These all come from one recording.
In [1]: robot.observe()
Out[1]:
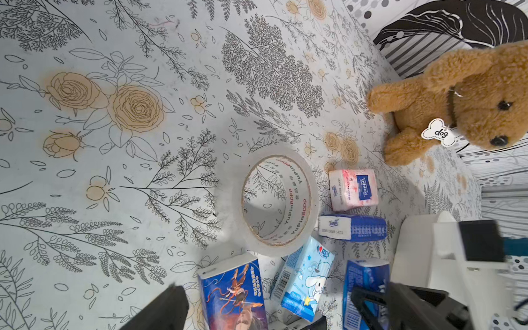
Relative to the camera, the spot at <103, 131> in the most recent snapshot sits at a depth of 18.2cm.
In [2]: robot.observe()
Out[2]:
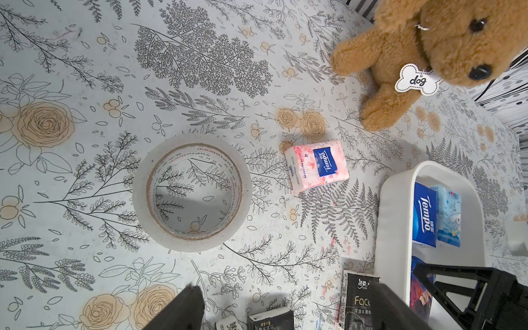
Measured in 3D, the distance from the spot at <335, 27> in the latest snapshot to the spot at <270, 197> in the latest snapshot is 29.3cm.
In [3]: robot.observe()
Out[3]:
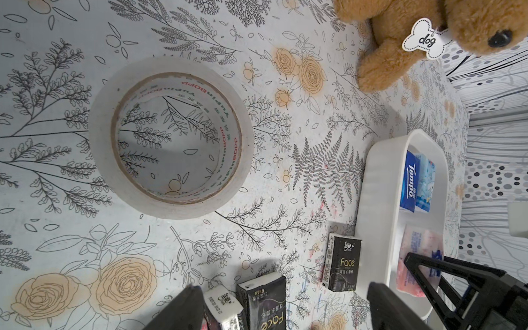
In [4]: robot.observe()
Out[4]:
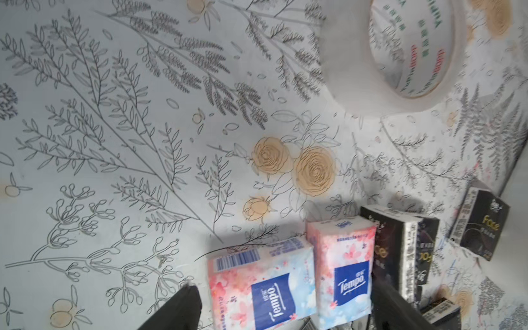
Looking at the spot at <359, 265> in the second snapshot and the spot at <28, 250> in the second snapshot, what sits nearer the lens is the spot at <28, 250> in the second snapshot.
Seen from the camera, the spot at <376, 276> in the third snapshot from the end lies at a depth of 27.3cm.
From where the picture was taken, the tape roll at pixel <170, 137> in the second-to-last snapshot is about 18.3cm away.
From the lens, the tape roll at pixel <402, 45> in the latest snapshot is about 18.8cm away.
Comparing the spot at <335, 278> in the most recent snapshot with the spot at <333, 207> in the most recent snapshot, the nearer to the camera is the spot at <335, 278> in the most recent snapshot.
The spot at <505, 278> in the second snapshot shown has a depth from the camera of 18.1cm.
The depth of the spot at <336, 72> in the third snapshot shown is 29.1cm.
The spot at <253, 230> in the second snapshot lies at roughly 24.8cm from the camera.
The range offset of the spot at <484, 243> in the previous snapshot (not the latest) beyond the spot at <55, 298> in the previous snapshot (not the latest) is 41.4cm.
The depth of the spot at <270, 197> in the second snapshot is 26.3cm.
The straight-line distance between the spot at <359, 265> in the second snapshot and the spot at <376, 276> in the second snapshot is 2.2cm.
